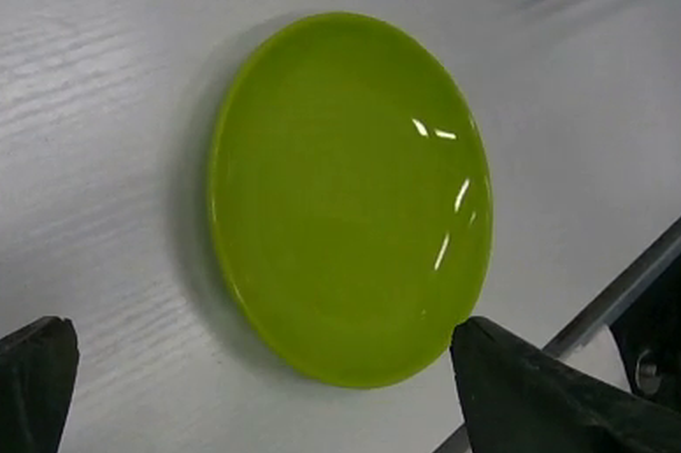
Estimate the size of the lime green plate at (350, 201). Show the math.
True size ~ 14.8 cm
Edges: (350, 14), (350, 385)
Apparent size = 385 - 14 = 371 px
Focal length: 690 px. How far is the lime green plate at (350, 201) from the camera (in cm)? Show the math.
Depth = focal length * true size / apparent size = 690 * 14.8 / 371 = 27.5 cm
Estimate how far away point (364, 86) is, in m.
0.290
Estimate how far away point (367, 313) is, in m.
0.288
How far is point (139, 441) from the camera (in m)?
0.232
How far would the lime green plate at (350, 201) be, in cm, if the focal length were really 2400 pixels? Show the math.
Depth = focal length * true size / apparent size = 2400 * 14.8 / 371 = 95.7 cm
